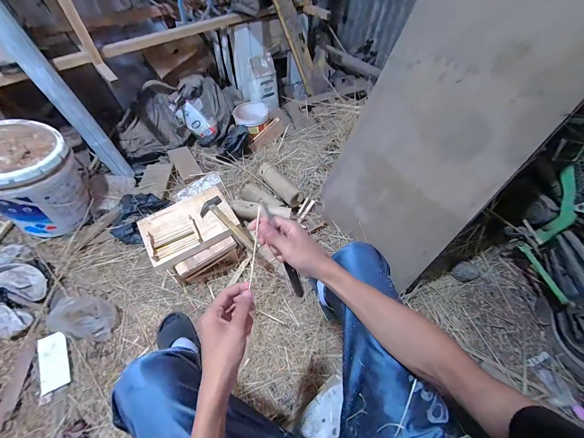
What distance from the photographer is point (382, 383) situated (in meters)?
0.416

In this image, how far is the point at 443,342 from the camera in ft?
1.165

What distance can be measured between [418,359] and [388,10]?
174.3 cm

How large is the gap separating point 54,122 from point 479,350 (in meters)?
1.879

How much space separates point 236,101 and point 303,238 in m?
1.327

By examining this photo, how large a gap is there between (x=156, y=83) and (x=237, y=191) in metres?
0.670

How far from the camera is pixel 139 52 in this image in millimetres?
1196

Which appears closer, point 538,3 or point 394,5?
point 538,3

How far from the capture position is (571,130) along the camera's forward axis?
0.922 meters

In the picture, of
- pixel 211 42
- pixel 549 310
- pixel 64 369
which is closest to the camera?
pixel 64 369

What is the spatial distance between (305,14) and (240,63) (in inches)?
16.90

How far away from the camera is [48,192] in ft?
2.851

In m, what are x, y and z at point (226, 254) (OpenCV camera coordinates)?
(-0.223, 0.120, 0.863)

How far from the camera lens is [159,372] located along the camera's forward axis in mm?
353

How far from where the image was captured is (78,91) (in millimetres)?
1154

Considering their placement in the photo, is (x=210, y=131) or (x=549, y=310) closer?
(x=549, y=310)

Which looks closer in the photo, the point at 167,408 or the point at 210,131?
the point at 167,408

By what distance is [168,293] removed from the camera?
2.933ft

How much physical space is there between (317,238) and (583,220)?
0.862 m

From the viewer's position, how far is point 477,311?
0.909 metres

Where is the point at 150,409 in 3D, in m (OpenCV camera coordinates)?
(-0.183, 0.248, 0.328)

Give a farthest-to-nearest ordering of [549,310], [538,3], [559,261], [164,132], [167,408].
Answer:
[164,132]
[549,310]
[559,261]
[538,3]
[167,408]

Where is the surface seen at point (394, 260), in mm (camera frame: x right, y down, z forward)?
(374, 151, 921)
